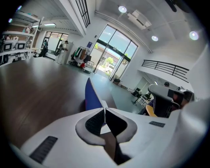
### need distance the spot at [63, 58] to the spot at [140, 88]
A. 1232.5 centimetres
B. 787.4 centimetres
B.

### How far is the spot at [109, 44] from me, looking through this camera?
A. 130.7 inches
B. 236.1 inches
A.

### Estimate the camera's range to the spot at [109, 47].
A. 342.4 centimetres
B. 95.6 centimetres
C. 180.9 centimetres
A.

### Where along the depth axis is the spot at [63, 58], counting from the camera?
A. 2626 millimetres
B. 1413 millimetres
A.

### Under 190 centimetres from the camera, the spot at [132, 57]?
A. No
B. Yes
A.

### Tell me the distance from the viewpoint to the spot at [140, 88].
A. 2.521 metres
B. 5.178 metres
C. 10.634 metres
B.

